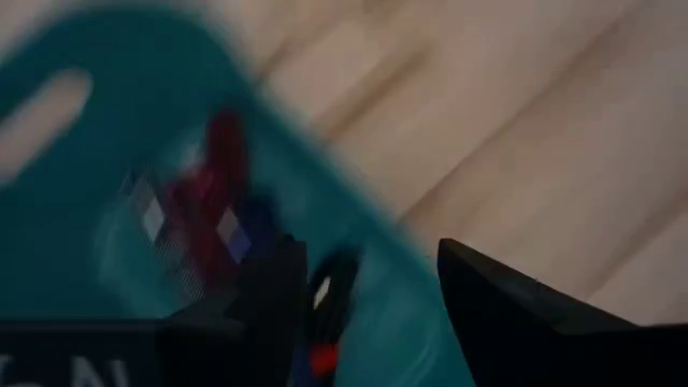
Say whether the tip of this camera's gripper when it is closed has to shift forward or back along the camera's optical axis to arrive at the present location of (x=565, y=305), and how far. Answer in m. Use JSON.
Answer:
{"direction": "back", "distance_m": 0.044}

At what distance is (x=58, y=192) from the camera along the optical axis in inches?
8.96

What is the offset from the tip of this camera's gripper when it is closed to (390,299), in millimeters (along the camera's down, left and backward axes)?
(54, -22, -140)

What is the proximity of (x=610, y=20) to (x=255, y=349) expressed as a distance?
0.337 meters

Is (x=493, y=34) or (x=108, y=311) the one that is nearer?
(x=108, y=311)

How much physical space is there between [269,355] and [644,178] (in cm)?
31.4

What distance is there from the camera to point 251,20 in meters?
0.249

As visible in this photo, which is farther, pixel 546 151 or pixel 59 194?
pixel 546 151

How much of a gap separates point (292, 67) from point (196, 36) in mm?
72

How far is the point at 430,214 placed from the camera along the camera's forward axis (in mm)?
254

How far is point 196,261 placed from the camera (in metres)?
0.234

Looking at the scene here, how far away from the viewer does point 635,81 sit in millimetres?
263

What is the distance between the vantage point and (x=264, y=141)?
0.810 ft

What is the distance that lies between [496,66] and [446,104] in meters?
0.048

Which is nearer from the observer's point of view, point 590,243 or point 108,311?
point 108,311

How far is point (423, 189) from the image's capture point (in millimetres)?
253

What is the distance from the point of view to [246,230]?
0.237 metres

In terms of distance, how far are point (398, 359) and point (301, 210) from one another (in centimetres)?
12.8

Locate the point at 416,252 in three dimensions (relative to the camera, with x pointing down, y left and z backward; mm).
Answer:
(40, -51, -252)

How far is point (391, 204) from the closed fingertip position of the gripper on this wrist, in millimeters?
145

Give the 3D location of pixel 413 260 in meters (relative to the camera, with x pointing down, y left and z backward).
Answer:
(0.046, -0.048, -0.251)

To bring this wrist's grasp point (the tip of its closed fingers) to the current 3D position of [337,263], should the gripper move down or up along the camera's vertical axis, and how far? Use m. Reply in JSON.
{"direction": "down", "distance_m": 0.028}

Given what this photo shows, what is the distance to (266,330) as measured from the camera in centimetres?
6.6

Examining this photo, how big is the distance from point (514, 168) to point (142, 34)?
284mm

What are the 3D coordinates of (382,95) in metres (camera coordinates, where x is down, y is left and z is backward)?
(-0.074, -0.026, -0.253)
